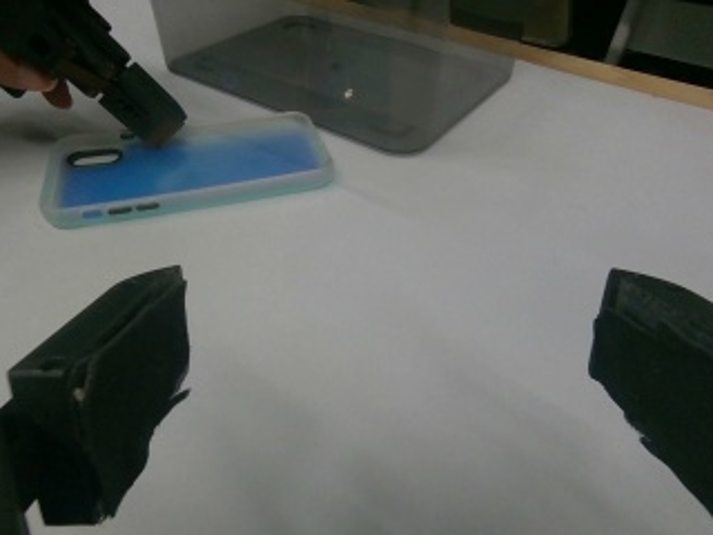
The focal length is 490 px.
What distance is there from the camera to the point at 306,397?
170 mm

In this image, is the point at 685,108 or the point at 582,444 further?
the point at 685,108

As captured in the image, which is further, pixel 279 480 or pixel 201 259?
pixel 201 259

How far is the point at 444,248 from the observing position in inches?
9.01

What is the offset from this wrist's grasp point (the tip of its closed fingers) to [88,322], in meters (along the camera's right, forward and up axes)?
(-0.044, -0.043, -0.002)

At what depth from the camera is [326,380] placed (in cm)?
17.6

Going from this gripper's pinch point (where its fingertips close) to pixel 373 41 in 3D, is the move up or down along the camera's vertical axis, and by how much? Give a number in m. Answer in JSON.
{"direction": "up", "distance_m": 0.123}

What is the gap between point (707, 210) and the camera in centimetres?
25.9

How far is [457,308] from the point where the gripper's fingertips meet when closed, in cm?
9.8

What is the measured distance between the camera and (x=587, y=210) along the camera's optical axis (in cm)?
25.5

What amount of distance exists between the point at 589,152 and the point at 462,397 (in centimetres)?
19.9

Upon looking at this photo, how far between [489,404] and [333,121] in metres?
0.195

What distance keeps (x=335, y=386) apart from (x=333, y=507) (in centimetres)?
4.1

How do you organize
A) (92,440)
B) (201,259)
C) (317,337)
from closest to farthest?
(92,440), (317,337), (201,259)

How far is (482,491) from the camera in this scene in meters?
0.149

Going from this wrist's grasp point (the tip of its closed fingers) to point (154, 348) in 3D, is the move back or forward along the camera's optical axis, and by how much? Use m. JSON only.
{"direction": "back", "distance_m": 0.036}

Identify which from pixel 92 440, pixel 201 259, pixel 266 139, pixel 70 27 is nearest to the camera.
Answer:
pixel 92 440

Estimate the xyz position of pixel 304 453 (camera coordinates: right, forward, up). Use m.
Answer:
(-0.017, 0.155, -0.060)

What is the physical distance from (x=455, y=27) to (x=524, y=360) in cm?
17.6

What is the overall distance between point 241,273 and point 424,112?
137mm

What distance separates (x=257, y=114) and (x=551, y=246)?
20.1cm

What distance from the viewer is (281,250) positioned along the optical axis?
224mm

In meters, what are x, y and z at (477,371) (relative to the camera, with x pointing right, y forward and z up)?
(0.045, 0.181, -0.038)

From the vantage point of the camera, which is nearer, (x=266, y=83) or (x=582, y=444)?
(x=582, y=444)

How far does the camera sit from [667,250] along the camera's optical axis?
23.4 cm

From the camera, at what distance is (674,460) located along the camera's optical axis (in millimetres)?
75

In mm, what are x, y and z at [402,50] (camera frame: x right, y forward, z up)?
(23, 242, 109)
